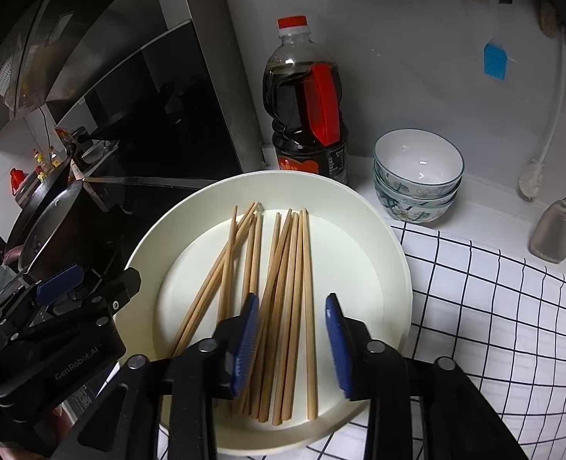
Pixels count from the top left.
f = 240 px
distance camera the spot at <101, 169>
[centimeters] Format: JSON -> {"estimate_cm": 76.3}
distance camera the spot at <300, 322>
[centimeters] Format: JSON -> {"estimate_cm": 21.4}
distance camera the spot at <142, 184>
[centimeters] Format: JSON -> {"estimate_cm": 52.7}
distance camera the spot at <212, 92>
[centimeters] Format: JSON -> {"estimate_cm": 28.1}
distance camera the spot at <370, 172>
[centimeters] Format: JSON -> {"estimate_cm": 34.9}
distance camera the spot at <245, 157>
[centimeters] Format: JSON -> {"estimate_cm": 38.1}
